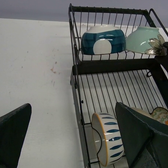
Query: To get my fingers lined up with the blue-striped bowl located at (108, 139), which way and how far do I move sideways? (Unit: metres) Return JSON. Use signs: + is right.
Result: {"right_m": 0.059}
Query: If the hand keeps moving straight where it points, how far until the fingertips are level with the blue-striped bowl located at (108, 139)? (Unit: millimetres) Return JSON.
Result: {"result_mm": 15}
